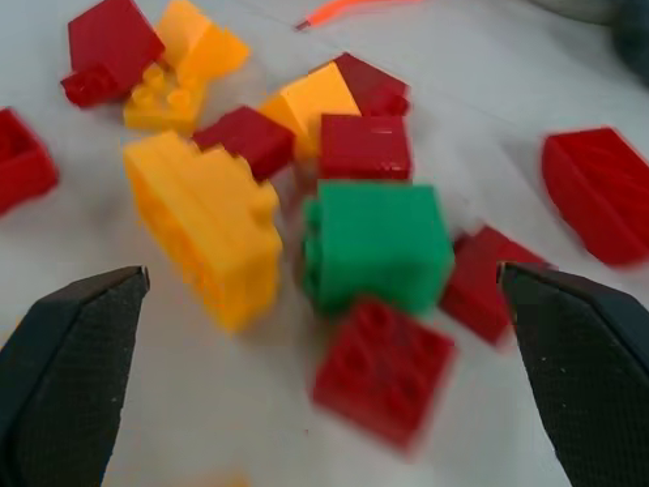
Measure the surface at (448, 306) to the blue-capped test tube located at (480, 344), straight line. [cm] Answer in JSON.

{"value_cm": null}

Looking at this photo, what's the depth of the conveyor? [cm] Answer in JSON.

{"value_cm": null}

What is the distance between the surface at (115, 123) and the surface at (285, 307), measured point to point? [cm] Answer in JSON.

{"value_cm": 11.5}

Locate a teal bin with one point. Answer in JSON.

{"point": null}

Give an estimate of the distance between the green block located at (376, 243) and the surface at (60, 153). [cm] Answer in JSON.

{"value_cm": 13.8}

